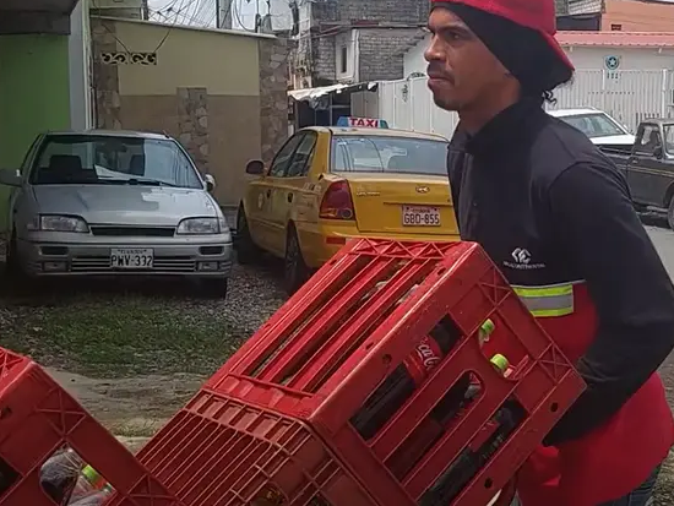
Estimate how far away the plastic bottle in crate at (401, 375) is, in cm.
200.0
